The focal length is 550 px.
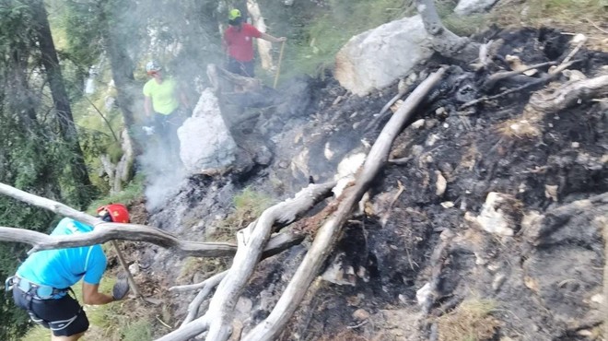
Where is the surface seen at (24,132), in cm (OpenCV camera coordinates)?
(-427, -58, 838)

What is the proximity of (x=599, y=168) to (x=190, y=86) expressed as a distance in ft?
19.0

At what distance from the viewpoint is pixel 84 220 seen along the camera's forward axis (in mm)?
4199

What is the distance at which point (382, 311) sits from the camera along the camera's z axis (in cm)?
439

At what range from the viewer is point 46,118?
8.58 metres

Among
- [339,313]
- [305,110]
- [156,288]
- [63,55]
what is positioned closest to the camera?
[339,313]

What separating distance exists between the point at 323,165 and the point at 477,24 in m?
2.37

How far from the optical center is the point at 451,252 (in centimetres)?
426

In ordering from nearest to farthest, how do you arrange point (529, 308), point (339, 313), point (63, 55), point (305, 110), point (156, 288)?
point (529, 308), point (339, 313), point (156, 288), point (305, 110), point (63, 55)

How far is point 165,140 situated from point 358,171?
435 cm

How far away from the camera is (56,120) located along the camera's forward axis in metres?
8.65

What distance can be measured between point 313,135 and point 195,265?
201 centimetres

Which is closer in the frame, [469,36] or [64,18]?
[469,36]

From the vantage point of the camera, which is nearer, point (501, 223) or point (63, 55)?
point (501, 223)

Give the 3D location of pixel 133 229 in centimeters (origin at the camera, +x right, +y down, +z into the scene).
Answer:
(-134, 47, 430)

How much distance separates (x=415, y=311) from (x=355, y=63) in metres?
3.38

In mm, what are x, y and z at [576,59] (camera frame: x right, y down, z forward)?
(2430, -991, 4898)

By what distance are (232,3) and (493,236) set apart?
20.0 feet

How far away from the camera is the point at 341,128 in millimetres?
6172

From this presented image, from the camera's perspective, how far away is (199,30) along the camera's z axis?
805 centimetres

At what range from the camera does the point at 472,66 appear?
5500 mm

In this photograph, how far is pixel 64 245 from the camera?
12.9ft
